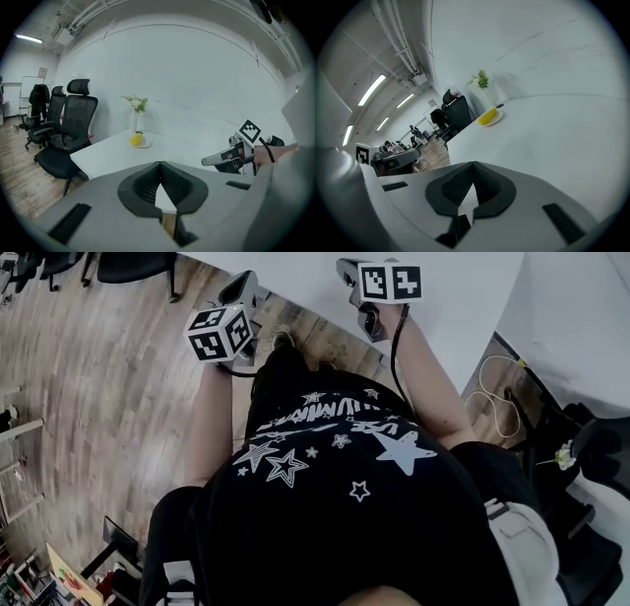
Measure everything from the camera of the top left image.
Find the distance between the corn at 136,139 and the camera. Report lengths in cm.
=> Approx. 44.4 centimetres
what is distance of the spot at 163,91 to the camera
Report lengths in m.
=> Approx. 0.693 metres
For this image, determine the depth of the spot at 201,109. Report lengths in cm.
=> Approx. 65.8 centimetres
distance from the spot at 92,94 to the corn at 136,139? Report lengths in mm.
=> Approx. 1125 millimetres
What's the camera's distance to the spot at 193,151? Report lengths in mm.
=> Approx. 533 millimetres
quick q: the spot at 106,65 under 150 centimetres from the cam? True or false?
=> True
